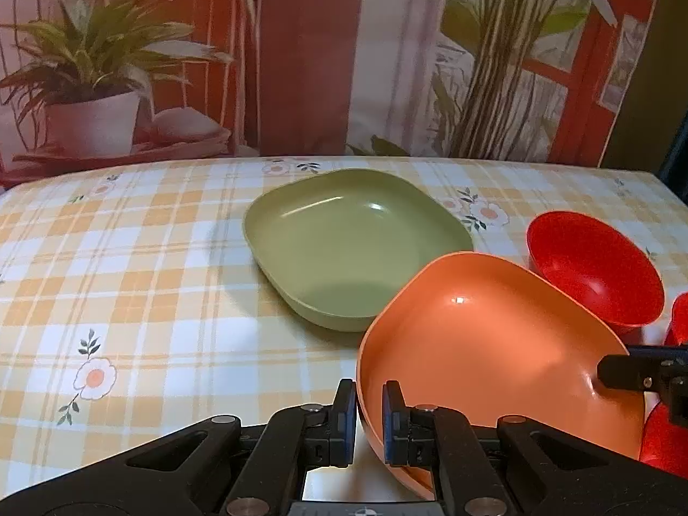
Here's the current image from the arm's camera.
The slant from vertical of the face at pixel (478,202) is 90 degrees.
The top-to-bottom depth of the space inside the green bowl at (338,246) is 26mm.
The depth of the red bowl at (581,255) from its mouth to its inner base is 43mm.
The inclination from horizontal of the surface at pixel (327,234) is 10 degrees.
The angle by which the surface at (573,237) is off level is 61 degrees.
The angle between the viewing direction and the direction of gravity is 48 degrees.
